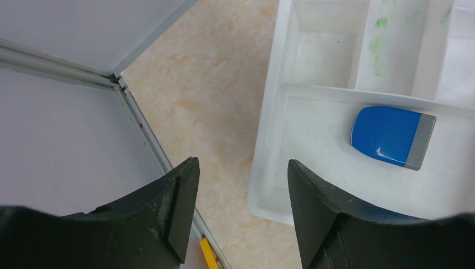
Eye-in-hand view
| the white plastic compartment tray seen at x=327, y=61 forward separation from the gripper tips along the gripper's axis | 11 centimetres |
| gripper tip distance to the eraser seen at x=391, y=130 | 12 centimetres |
| side offset from the jaws to the white plastic compartment tray seen at x=327, y=61 | right 8 centimetres |
